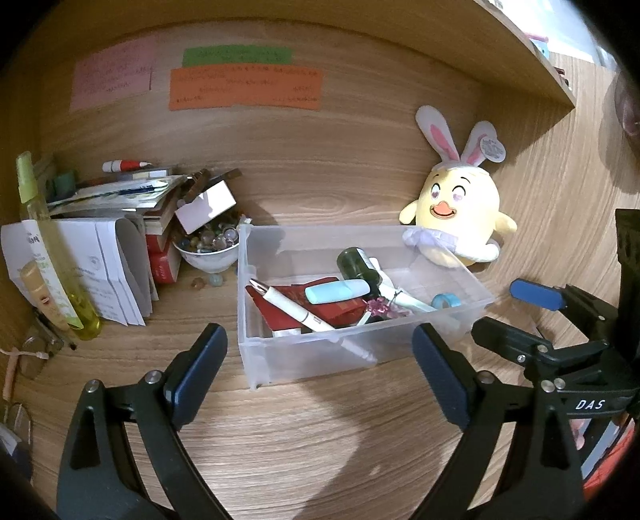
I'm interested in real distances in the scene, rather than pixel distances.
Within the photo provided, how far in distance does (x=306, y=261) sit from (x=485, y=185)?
301 millimetres

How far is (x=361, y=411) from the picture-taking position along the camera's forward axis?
0.617 ft

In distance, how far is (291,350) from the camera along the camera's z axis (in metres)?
0.169

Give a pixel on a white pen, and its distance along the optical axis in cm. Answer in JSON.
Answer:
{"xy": [292, 308], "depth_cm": 19.3}

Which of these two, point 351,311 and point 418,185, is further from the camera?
point 418,185

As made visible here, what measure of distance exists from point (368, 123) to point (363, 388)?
36.0 centimetres

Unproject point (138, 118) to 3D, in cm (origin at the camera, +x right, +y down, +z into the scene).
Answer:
(-24.7, -19.1, 22.4)

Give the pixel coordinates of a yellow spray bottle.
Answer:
(52, 248)

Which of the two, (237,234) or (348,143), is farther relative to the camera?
(348,143)

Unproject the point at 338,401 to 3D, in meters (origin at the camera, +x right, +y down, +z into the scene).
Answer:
(0.017, 0.129, 0.196)

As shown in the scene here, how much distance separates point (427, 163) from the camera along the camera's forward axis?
406 mm

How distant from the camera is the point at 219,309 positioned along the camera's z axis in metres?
0.267

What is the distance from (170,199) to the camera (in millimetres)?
249

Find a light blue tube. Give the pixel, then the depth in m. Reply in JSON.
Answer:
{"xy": [336, 290], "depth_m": 0.243}

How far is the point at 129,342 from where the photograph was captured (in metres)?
0.200

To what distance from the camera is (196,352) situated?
83mm

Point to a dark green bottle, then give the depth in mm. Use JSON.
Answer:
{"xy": [354, 262], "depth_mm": 298}

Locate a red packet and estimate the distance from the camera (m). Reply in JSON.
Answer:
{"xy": [340, 310], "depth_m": 0.238}

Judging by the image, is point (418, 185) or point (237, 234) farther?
point (418, 185)

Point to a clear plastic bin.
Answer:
(252, 352)

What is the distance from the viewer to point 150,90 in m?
0.209

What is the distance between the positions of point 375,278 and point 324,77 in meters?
0.286

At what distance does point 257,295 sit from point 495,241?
0.419 metres
